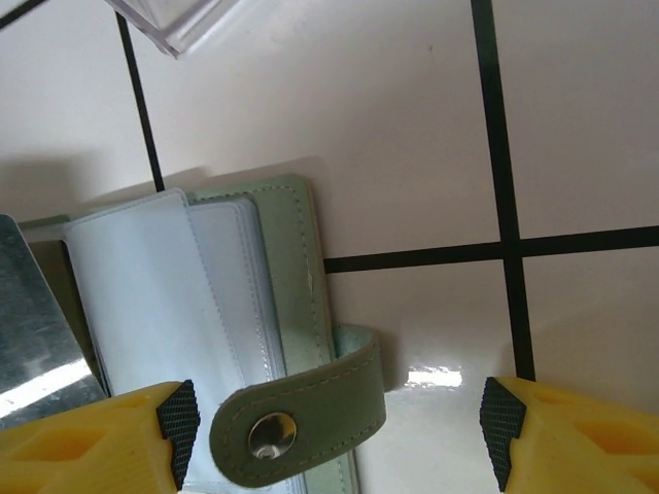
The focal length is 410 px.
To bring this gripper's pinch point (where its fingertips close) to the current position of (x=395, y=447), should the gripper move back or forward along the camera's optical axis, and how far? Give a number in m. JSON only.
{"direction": "forward", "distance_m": 0.019}

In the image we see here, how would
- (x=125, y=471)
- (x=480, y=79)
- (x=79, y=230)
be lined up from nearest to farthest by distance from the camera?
1. (x=125, y=471)
2. (x=480, y=79)
3. (x=79, y=230)

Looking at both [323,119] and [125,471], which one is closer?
[125,471]

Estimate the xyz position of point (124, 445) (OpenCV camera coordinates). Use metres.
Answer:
(-0.033, 0.031, 0.065)

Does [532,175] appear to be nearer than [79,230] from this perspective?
Yes

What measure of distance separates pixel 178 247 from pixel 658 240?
4.70 inches

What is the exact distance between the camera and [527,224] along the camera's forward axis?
8.7 cm

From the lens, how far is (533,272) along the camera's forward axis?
0.088 m

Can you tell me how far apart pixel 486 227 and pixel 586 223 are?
0.063 feet

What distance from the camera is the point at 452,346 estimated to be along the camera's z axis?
0.099 m

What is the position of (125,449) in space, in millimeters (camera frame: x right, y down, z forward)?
(-33, 32, 65)

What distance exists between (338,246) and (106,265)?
0.083 m

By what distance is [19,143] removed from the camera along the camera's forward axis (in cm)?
15.7

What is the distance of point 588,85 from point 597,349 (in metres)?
0.054

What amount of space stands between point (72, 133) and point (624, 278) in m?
0.169

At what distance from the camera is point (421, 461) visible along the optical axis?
0.110m

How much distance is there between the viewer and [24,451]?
0.210ft

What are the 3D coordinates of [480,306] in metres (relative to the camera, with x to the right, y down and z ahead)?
(0.035, 0.013, 0.095)

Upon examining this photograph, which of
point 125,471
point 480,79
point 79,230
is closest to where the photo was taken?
point 125,471

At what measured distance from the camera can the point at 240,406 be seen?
7.9cm

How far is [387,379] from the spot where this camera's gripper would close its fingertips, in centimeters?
2.1

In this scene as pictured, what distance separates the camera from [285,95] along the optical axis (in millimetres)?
105

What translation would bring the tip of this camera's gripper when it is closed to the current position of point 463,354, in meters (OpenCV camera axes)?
(0.031, -0.009, 0.006)

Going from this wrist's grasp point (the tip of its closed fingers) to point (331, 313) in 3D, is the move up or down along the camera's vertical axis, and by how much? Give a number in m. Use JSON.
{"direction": "up", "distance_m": 0.017}

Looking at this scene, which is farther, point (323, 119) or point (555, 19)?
point (323, 119)

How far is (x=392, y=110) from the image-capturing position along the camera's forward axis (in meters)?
0.094
